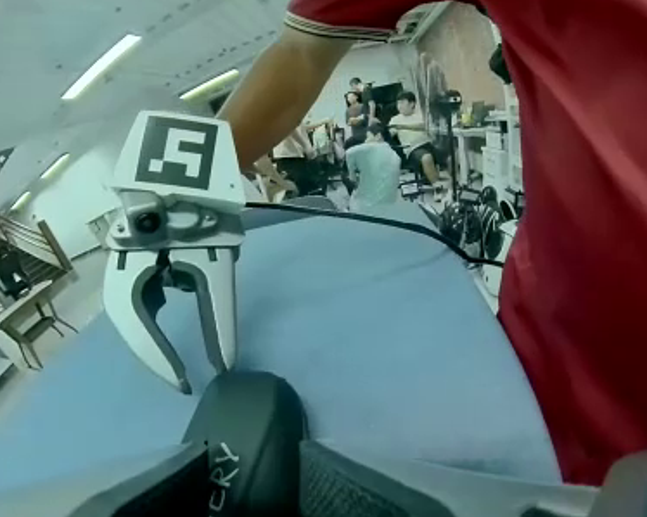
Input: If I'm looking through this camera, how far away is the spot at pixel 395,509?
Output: roughly 4.8 cm
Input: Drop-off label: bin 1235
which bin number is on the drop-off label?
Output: bin 1235
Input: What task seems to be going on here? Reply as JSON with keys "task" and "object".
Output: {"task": "handling an object with two grippers", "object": "dark rounded item with light lettering"}
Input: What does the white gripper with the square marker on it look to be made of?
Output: It looks like white plastic, with darker pads on the inside of the jaws.
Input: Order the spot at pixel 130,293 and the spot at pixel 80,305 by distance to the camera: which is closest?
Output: the spot at pixel 130,293
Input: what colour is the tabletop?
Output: light blue
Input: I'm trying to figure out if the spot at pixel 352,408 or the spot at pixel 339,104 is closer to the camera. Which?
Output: the spot at pixel 352,408
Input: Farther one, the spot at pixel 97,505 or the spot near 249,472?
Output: the spot near 249,472
